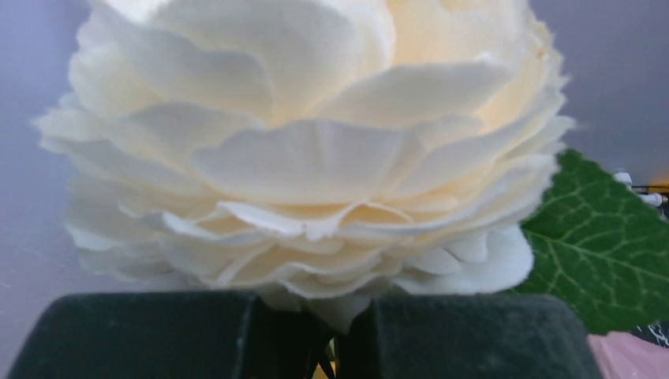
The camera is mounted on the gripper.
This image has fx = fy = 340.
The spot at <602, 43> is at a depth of 20 inches.
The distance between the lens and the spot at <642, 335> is 22 inches.
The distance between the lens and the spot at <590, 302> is 4 inches.
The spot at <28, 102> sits 10 inches from the camera.
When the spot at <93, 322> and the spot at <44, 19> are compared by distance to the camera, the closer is the spot at <93, 322>.
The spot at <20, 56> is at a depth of 10 inches.
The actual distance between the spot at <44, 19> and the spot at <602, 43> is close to 27 inches.
